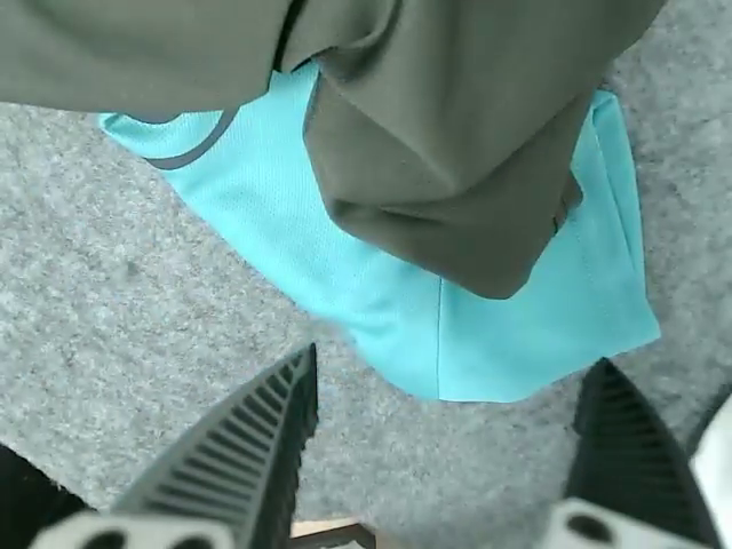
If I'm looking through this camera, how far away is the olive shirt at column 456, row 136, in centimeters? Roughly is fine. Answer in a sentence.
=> Looking through the camera, the olive shirt at column 456, row 136 is about 14 centimeters away.
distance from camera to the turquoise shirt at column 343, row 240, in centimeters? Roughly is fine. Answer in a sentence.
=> The turquoise shirt at column 343, row 240 lies at roughly 19 centimeters from the camera.
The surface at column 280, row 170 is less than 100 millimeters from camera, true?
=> No
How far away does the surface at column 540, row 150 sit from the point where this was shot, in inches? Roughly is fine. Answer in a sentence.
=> From where the picture was taken, the surface at column 540, row 150 is about 6 inches away.
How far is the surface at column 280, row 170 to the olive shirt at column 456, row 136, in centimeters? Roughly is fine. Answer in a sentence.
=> The estimated distance from the olive shirt at column 456, row 136 to the surface at column 280, row 170 is 7 centimeters.
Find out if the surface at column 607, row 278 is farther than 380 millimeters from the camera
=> No
